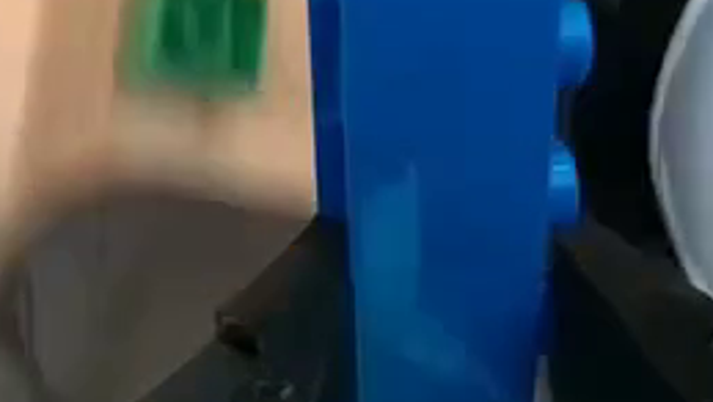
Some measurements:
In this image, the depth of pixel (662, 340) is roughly 0.075 metres.
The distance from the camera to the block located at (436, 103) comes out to 0.081 metres.
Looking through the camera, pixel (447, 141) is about 0.083 metres away.
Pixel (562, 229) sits 0.095 metres from the camera.
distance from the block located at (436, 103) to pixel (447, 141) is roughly 0.004 metres
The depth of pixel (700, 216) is 0.675 metres.
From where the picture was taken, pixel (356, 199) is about 0.085 metres away.
